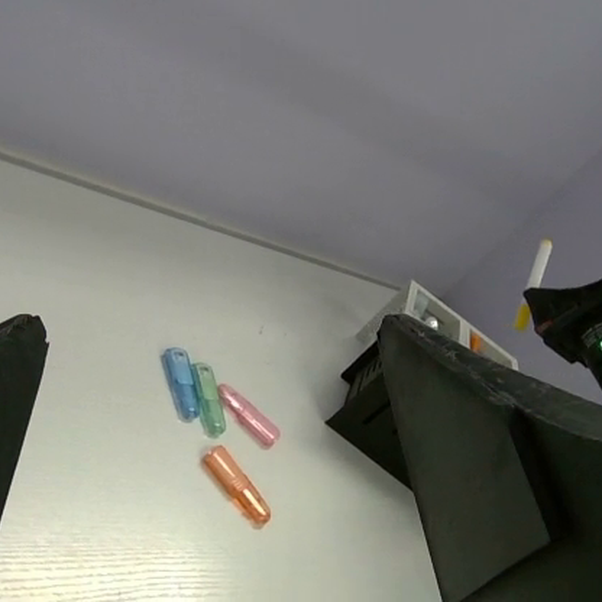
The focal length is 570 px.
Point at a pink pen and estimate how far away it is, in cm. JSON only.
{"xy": [252, 420], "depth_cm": 60.9}
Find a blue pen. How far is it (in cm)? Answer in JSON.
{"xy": [175, 359], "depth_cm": 61.2}
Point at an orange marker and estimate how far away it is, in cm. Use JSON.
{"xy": [223, 468], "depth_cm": 54.2}
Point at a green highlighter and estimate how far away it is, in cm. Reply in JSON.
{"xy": [204, 378], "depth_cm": 61.7}
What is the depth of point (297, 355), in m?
0.753
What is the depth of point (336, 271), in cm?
98.1
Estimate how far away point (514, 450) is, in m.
0.079
